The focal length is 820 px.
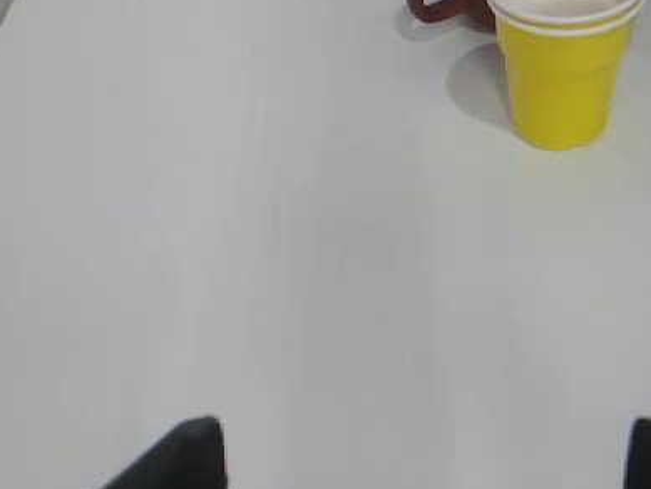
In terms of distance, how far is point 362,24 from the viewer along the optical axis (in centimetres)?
50.9

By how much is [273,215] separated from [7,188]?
0.149 meters

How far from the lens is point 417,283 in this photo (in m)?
0.362

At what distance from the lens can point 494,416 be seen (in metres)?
0.311

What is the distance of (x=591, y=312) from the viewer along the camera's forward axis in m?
0.336

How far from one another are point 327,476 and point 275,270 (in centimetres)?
10.8

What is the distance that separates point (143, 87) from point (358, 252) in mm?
194

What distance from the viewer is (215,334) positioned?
1.192ft

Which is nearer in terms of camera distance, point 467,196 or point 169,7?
point 467,196

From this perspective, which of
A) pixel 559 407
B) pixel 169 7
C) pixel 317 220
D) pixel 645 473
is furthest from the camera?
pixel 169 7

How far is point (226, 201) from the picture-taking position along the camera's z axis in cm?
42.0

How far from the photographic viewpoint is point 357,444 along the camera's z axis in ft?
1.030

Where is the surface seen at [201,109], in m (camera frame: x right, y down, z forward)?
(-0.069, -0.076, 0.475)

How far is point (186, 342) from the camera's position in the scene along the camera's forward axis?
36.3cm

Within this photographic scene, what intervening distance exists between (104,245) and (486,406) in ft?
0.671

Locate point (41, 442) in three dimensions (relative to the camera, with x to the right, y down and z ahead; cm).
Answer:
(-11.2, 7.9, 34.1)

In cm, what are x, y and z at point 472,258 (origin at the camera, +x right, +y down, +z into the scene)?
(6.6, 0.6, 36.7)

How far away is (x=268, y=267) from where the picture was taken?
1.262 feet

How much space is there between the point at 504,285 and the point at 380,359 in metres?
0.064

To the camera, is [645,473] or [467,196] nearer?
[645,473]

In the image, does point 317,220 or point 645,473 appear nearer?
point 645,473

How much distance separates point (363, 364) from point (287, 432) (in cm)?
4.2

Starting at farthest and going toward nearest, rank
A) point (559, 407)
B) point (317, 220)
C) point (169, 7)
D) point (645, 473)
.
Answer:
point (169, 7), point (317, 220), point (559, 407), point (645, 473)
